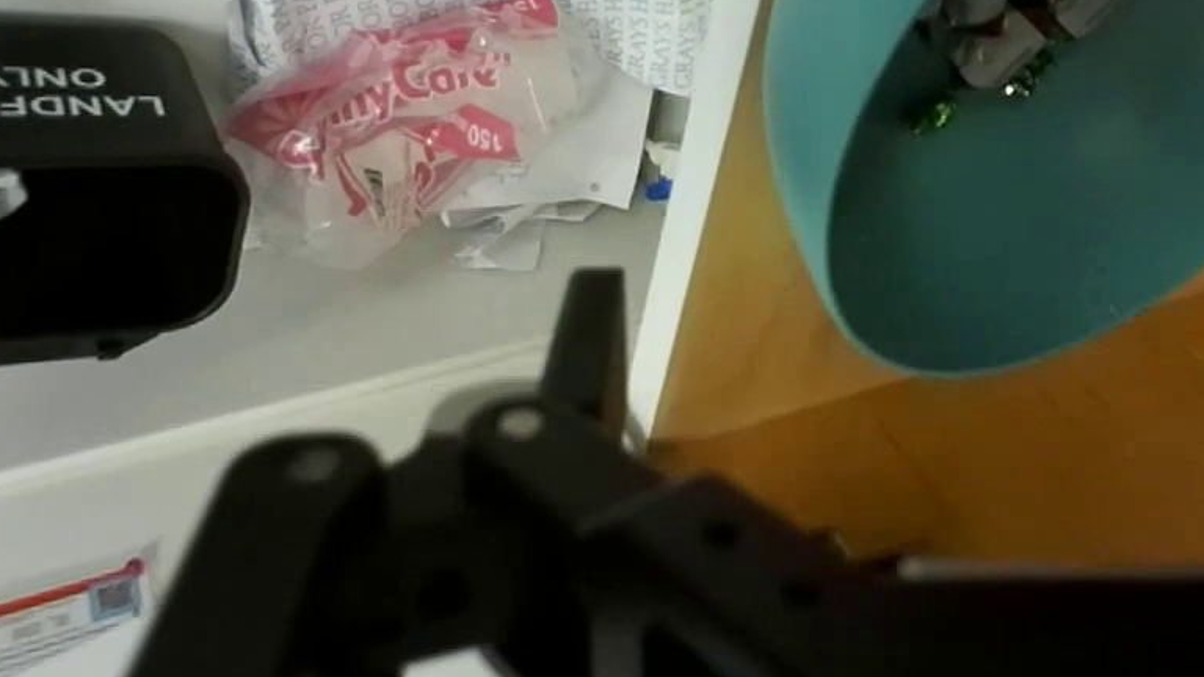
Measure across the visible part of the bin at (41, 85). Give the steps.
Physical span ≈ 20.0 cm
Opposite edges: (32, 14), (32, 362)
Span in pixels = 362 − 14 = 348 px
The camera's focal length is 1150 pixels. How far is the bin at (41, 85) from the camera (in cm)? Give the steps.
Distance = focal length × physical span ÷ span in pixels = 1150 × 20.0 ÷ 348 = 66.1 cm
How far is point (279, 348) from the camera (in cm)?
80.4
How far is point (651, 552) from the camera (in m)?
0.089
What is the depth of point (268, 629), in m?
0.086
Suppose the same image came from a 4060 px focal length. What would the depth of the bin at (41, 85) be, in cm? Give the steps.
Distance = focal length × physical span ÷ span in pixels = 4060 × 20.0 ÷ 348 = 233.3 cm
